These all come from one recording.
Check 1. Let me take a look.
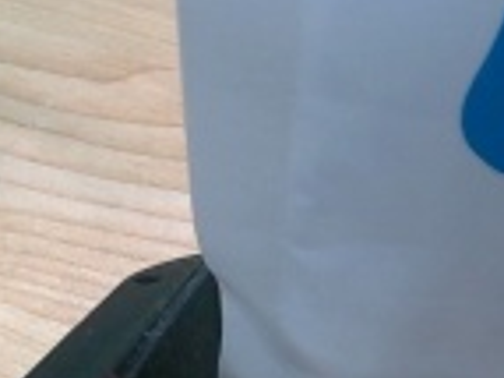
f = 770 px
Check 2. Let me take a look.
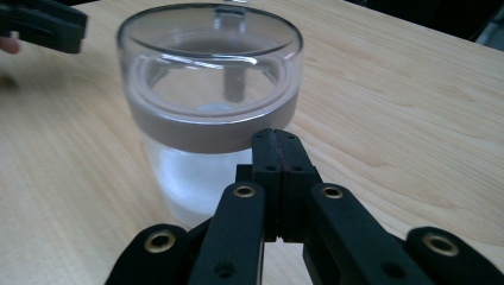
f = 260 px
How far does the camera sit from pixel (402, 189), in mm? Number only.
190
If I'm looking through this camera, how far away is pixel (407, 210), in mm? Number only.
178
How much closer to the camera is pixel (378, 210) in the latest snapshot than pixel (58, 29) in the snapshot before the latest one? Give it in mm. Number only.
75
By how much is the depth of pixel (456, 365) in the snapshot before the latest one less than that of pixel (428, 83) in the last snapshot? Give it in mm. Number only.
232
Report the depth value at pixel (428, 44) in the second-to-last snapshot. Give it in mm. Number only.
49
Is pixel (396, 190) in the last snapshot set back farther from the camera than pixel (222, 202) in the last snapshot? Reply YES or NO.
YES
